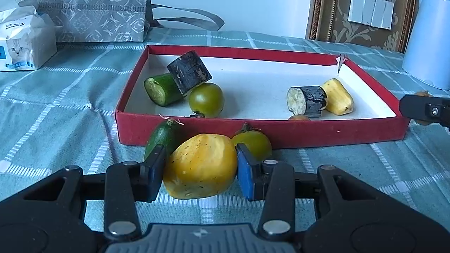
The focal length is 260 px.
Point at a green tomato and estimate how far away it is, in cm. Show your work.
Position in the image: (205, 98)
Edges: (190, 93), (223, 105)
Size in pixels = sqrt((223 - 190)^2 + (105 - 93)^2) = 35 px
Actual size: about 3.5 cm
Depth = focal length * actual size / size in pixels = 260 * 3.5 / 35 = 26.0 cm
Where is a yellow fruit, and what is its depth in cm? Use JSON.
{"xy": [201, 168], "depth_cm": 12.5}
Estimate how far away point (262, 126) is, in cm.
21.3
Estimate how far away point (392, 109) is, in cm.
26.5
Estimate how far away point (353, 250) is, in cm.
4.6
